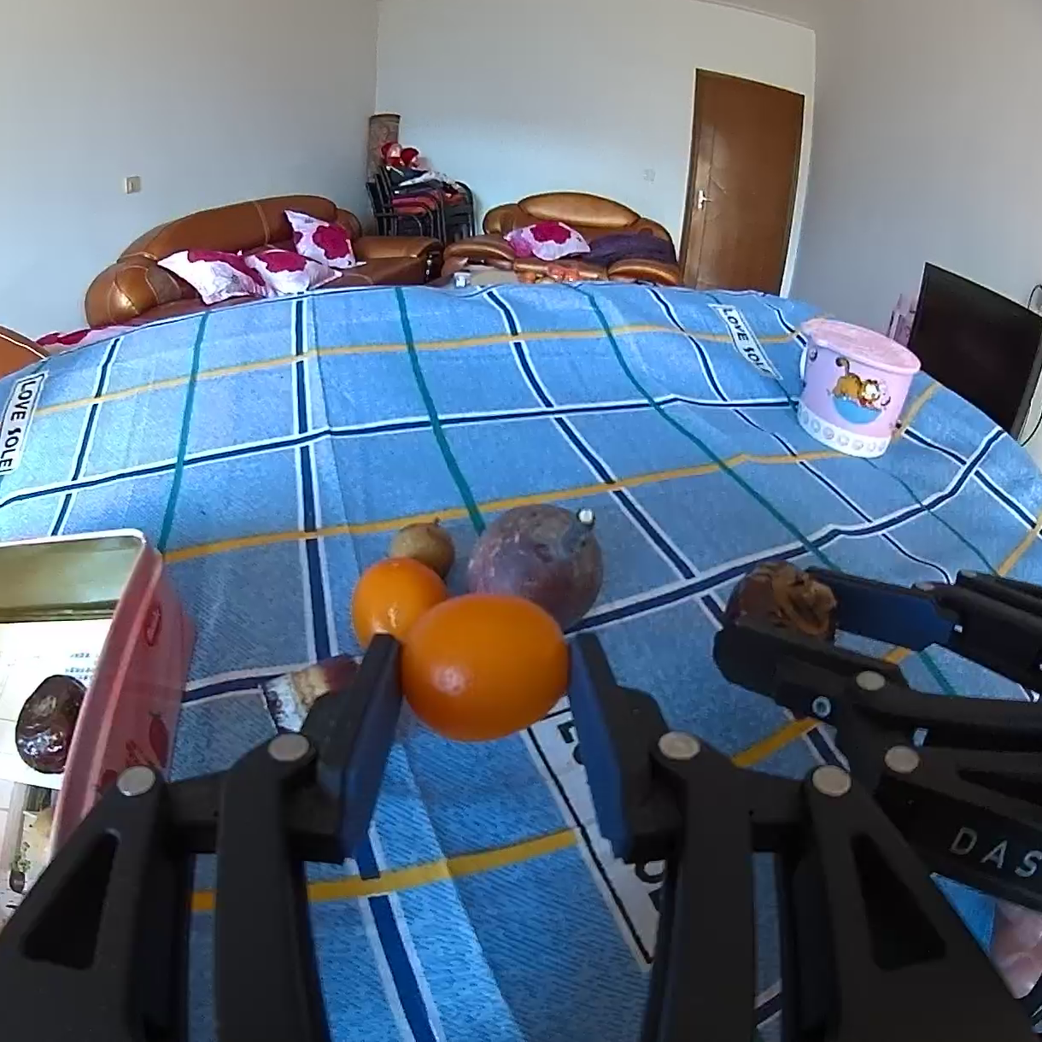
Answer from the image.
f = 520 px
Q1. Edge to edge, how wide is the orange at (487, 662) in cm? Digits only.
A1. 3.7

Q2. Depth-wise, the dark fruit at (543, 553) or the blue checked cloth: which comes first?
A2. dark fruit

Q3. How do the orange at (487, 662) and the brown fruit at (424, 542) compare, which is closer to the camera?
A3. orange

